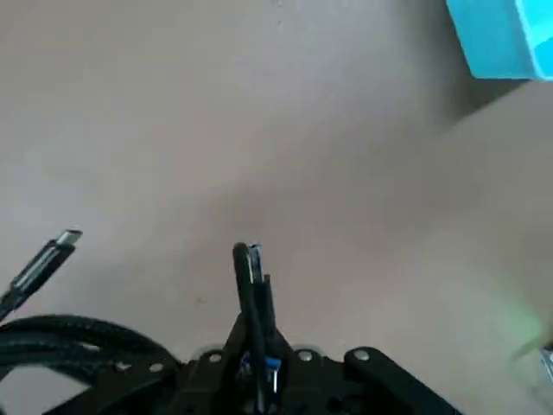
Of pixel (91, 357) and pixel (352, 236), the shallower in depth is pixel (91, 357).
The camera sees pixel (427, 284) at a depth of 0.45 metres.
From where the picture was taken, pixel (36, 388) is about 0.46 metres away.
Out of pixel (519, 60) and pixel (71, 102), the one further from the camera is pixel (71, 102).
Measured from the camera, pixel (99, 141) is 0.37 metres away.
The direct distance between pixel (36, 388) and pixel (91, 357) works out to 0.46 metres.
